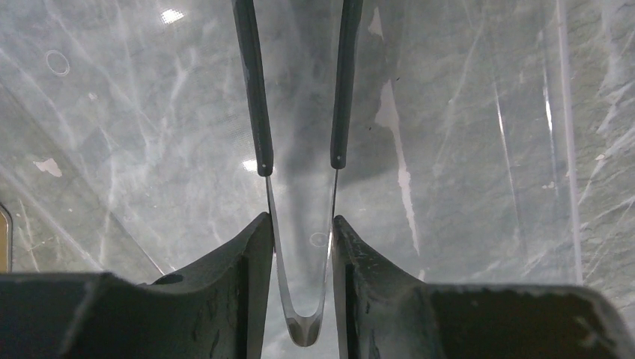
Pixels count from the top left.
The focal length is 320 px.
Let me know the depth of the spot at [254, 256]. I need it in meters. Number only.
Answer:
0.101
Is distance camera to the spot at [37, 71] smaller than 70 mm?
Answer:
no
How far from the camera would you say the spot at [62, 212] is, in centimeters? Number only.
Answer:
18.5
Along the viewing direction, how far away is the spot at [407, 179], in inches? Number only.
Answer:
6.4
